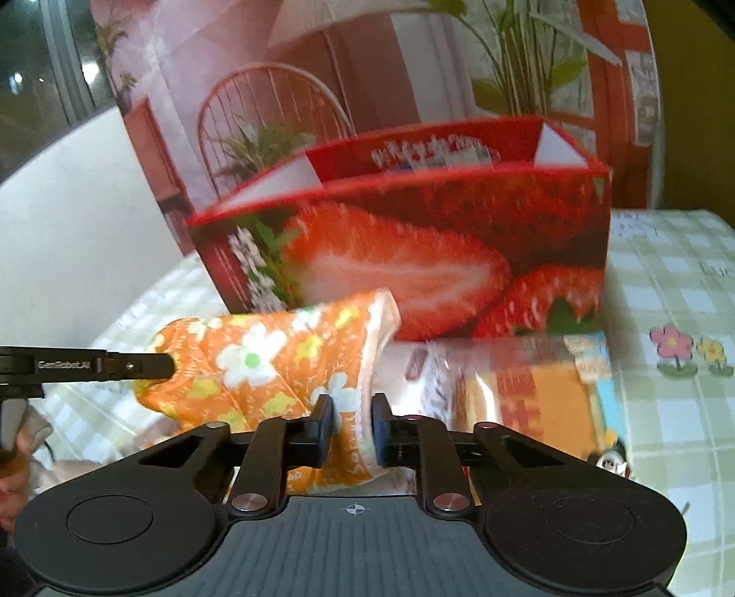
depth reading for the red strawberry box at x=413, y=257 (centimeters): 21
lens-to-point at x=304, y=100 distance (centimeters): 51
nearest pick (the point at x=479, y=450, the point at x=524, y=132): point at x=479, y=450
